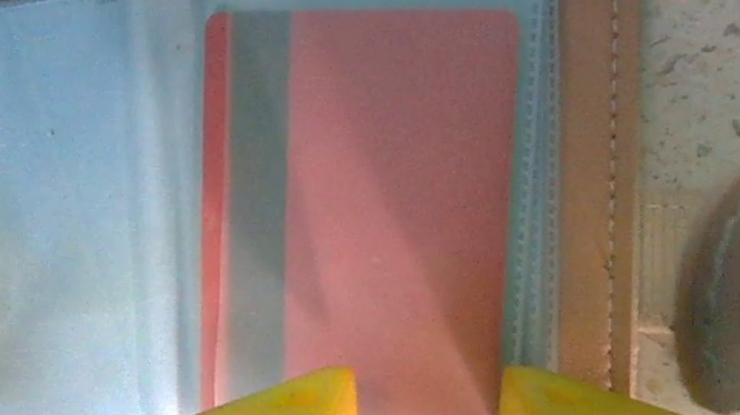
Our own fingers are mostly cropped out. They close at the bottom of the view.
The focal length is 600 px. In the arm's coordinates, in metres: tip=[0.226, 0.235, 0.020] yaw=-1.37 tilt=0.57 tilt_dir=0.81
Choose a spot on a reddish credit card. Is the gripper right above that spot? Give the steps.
Reddish credit card: pixel (405, 217)
Going straight down, the gripper lands at: (444, 383)
Gap right in the picture ≈ -0.006 m
Gap up in the picture ≈ 0.027 m
Picture right, in the arm's axes = (cos(yaw), sin(yaw)) = (cos(-1.37), sin(-1.37)) = (0.199, -0.980)
Picture up, in the arm's axes = (-sin(yaw), cos(yaw)) = (0.980, 0.199)
Move = gap right * picture right + gap up * picture up = -0.006 * (0.199, -0.980) + 0.027 * (0.980, 0.199) = (0.025, 0.011) m
Goal = tip + move = (0.226, 0.235) + (0.025, 0.011) = (0.251, 0.246) m
Length of the move = sqrt(0.025^2 + 0.011^2) = 0.027 m
Lined up (within 0.02 m)? 0.027 >= 0.02, so no
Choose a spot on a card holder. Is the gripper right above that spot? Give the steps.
Card holder: pixel (596, 154)
Going straight down, the gripper lands at: (444, 383)
Gap right in the picture ≈ 0.024 m
Gap up in the picture ≈ 0.037 m
Picture right, in the arm's axes = (cos(yaw), sin(yaw)) = (cos(-1.37), sin(-1.37)) = (0.199, -0.980)
Picture up, in the arm's axes = (-sin(yaw), cos(yaw)) = (0.980, 0.199)
Move = gap right * picture right + gap up * picture up = 0.024 * (0.199, -0.980) + 0.037 * (0.980, 0.199) = (0.041, -0.016) m
Goal = tip + move = (0.226, 0.235) + (0.041, -0.016) = (0.267, 0.219) m
Length of the move = sqrt(0.041^2 + (-0.016)^2) = 0.044 m
Lined up (within 0.02 m)? 0.044 >= 0.02, so no
